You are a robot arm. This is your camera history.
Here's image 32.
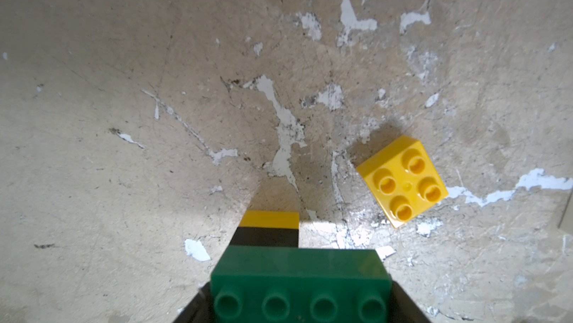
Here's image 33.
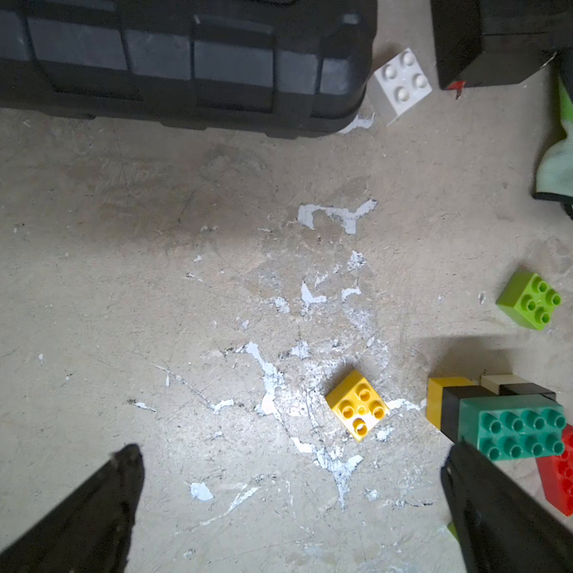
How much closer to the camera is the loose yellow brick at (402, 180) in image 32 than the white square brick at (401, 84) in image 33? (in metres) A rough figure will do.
0.10 m

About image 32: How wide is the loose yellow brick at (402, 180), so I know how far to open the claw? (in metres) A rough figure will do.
0.03 m

